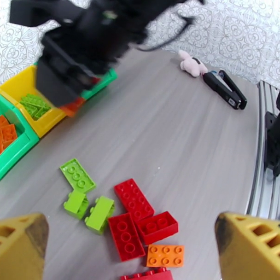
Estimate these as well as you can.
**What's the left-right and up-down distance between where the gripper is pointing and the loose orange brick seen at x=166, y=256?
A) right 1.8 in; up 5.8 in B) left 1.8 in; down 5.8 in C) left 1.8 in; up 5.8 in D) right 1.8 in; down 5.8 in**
D

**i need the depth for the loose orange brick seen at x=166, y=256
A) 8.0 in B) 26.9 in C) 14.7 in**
A

